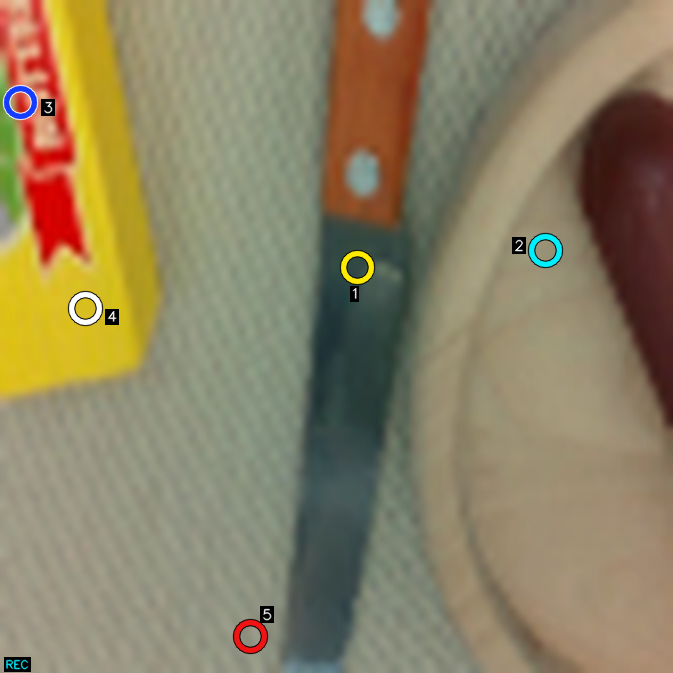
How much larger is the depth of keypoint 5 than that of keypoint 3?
0.053 m
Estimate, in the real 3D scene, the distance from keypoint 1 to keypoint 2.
0.035 m
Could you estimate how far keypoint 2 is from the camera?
0.180 m
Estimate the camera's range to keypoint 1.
0.184 m
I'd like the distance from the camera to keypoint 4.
0.172 m
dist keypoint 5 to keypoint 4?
0.070 m
